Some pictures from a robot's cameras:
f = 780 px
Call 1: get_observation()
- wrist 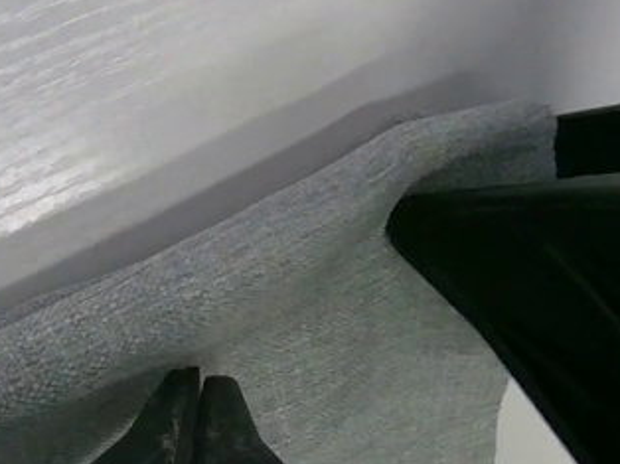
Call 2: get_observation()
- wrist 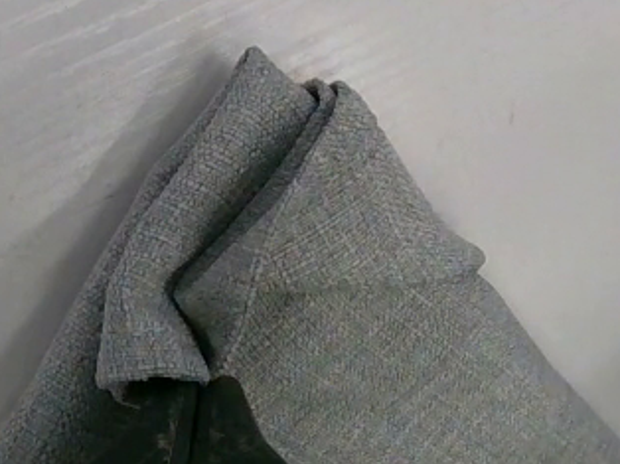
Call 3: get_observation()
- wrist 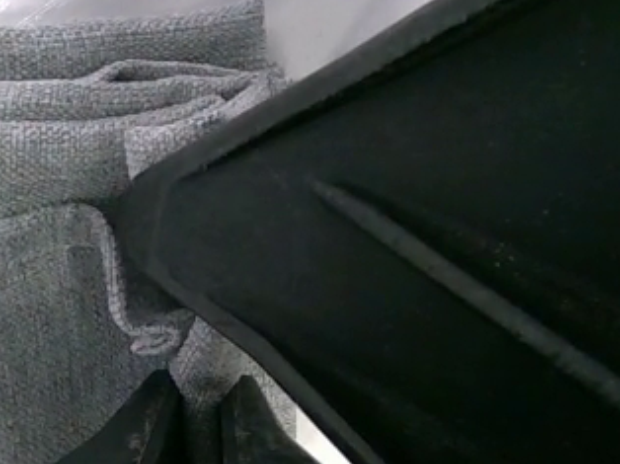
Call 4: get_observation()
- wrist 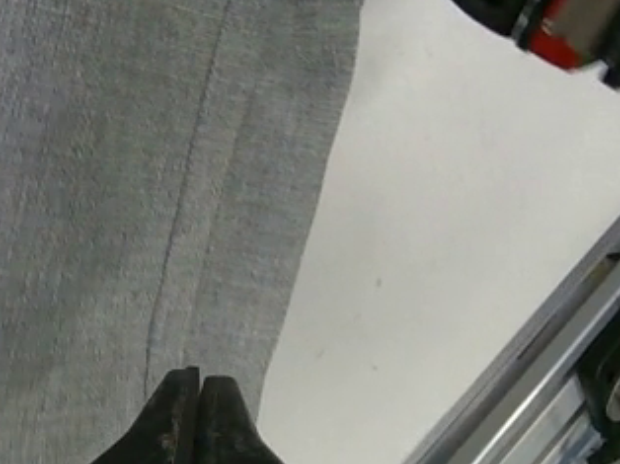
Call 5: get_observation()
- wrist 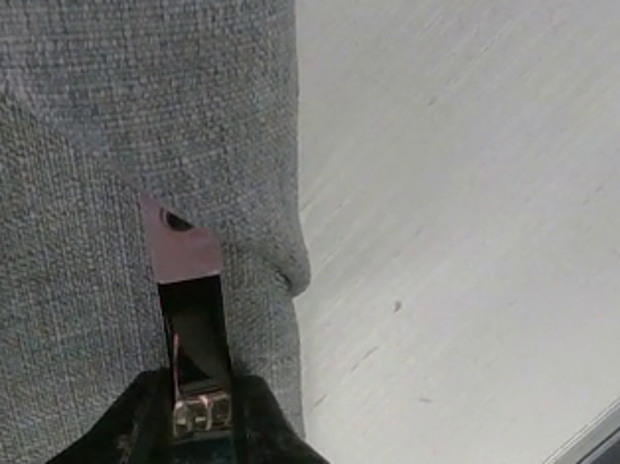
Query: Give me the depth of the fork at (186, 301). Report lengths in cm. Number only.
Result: 14.2
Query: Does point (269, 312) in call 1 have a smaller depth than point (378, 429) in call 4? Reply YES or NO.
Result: YES
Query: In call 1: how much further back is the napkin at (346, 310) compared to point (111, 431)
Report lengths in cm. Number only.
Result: 3.4
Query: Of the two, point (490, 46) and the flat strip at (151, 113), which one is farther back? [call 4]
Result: point (490, 46)
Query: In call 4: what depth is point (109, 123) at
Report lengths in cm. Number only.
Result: 16.7
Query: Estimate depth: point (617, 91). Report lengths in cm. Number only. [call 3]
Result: 7.2
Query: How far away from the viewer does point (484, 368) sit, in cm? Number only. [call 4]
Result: 31.2
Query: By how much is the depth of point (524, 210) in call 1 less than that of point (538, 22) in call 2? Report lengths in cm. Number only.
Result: 3.4
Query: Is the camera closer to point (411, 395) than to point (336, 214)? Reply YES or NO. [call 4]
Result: NO
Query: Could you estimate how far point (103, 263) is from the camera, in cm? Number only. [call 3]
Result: 13.0
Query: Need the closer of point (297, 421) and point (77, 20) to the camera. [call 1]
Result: point (77, 20)
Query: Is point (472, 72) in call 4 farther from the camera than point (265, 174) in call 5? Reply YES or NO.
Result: YES
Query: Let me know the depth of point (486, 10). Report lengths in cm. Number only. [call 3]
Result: 7.5
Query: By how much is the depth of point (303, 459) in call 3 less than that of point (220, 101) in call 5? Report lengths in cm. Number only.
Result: 2.6
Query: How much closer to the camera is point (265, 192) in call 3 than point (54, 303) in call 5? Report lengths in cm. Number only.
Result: 4.1
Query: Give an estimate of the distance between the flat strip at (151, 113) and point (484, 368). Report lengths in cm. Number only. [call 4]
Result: 19.1
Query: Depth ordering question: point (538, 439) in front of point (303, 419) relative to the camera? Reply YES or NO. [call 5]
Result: NO
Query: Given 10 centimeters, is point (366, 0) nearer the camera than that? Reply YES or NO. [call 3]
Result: NO
